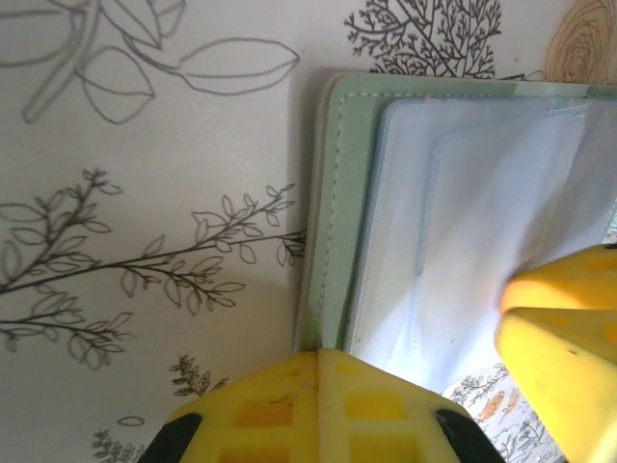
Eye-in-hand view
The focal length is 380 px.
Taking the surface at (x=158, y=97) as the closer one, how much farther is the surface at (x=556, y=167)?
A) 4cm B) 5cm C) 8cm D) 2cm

C)

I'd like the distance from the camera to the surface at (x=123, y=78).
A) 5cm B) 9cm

A)

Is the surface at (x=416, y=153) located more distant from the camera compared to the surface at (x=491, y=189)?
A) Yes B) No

B)

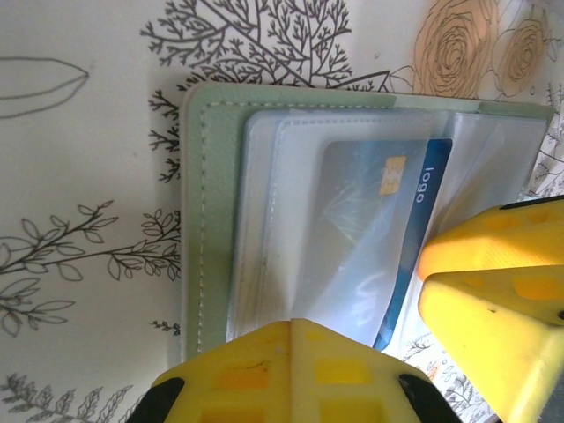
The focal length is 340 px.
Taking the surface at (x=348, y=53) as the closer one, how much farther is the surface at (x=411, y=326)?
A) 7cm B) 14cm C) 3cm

A)

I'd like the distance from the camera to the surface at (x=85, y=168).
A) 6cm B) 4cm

A)

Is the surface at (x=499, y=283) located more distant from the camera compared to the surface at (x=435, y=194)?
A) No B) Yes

A)

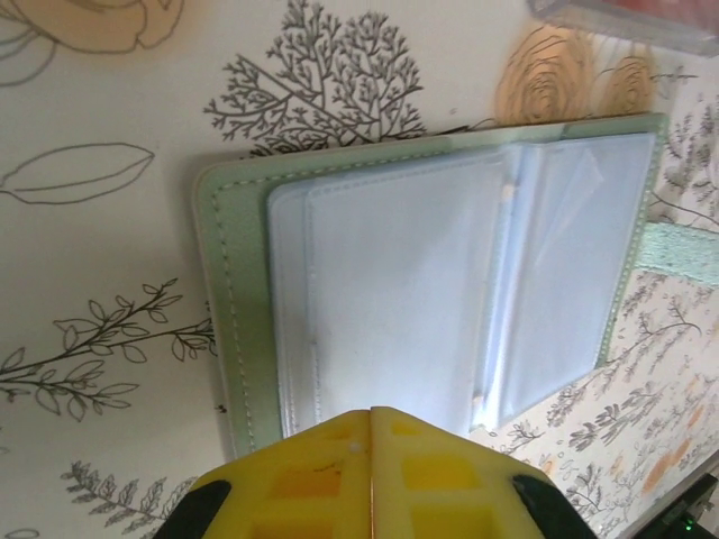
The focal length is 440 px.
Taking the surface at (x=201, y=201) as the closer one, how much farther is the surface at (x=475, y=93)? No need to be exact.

3cm

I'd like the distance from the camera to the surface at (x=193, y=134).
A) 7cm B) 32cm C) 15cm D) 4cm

A)

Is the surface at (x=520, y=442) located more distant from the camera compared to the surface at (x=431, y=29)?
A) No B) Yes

B)

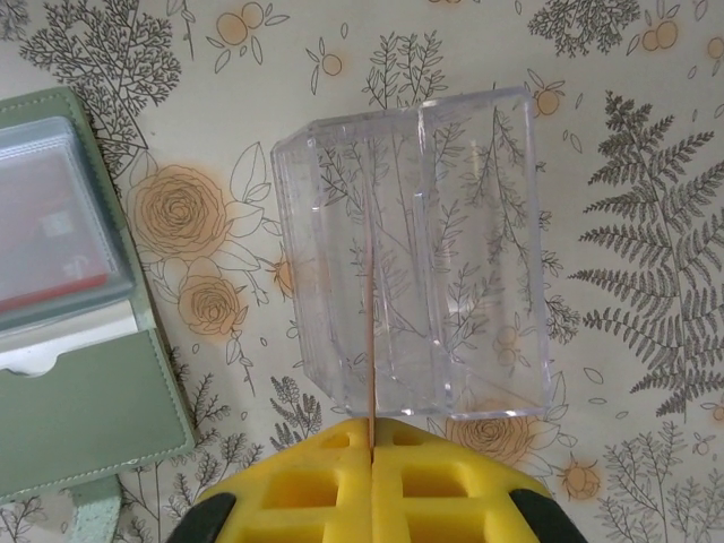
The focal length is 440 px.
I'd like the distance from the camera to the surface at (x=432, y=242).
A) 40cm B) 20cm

B)

